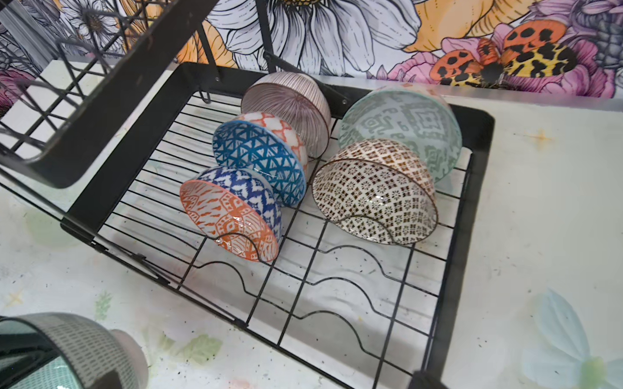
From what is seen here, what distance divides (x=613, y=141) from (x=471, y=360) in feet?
0.95

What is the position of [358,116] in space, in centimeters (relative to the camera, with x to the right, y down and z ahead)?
(4.9, -7.9, 34.8)

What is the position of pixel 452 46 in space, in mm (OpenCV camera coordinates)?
(179, -179, 437)

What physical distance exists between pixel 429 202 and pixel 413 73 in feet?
0.89

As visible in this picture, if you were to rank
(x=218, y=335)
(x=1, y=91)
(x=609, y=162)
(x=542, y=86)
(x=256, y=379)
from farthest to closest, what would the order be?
(x=1, y=91) > (x=542, y=86) > (x=609, y=162) > (x=218, y=335) > (x=256, y=379)

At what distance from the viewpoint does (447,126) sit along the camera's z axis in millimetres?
322

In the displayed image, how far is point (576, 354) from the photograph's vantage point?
0.28 m

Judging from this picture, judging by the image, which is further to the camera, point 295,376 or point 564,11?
point 564,11

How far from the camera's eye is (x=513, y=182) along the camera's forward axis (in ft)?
1.22

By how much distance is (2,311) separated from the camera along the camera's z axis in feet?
1.04

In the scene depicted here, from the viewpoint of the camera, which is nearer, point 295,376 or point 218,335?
point 295,376

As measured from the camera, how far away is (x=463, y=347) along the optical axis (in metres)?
0.29

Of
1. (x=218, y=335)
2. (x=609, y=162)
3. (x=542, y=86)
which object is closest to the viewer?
(x=218, y=335)

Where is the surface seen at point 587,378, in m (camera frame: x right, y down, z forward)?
(0.229, 0.146, 0.273)

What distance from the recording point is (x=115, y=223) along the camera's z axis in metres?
0.37

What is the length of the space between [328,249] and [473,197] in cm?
14.7

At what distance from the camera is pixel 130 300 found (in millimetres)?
319

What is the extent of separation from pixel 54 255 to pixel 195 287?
0.748ft

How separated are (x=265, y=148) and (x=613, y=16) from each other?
1.270 feet

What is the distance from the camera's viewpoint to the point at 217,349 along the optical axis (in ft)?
0.95

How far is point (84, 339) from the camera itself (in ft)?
0.44

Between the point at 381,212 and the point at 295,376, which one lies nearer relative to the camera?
the point at 295,376

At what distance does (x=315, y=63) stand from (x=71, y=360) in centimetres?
48.5
